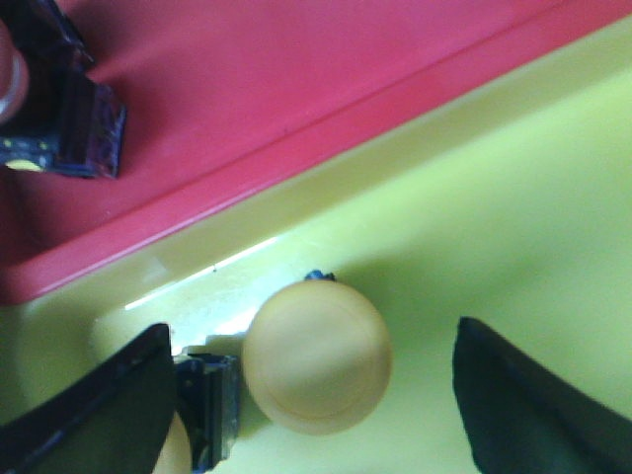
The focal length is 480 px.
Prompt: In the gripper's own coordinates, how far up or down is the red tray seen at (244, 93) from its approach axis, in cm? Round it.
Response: up by 5 cm

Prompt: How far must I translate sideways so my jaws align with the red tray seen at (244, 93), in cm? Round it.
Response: left by 3 cm

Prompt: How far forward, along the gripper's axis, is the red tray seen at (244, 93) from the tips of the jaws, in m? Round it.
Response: 0.12 m

